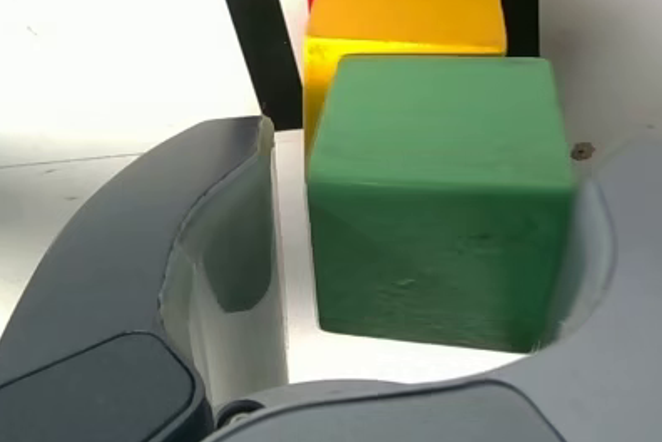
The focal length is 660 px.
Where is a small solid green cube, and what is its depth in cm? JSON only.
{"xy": [443, 181], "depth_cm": 9.8}
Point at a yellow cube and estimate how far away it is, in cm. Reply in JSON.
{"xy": [373, 7], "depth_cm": 14.1}
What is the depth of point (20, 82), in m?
0.258
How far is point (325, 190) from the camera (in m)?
0.104
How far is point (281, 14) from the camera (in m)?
0.217
